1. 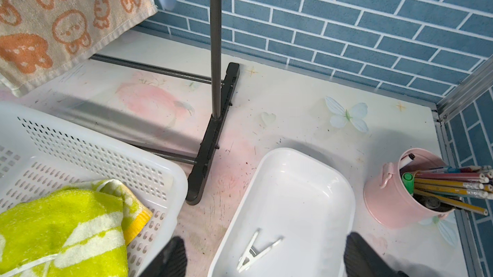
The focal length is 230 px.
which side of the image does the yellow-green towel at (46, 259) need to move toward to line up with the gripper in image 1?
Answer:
right
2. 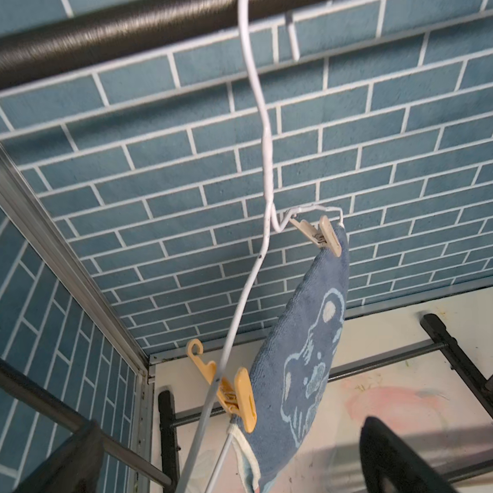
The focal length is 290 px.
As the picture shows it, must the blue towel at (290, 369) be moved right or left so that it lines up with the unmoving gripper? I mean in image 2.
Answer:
left
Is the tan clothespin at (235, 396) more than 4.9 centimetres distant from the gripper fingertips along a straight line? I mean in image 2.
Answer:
Yes.
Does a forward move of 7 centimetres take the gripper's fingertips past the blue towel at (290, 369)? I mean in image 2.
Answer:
No.
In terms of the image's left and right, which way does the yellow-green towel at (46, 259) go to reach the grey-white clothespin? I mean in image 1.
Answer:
right
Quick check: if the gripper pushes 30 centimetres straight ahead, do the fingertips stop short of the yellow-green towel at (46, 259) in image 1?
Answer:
No.
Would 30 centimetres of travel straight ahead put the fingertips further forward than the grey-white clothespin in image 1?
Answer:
Yes.
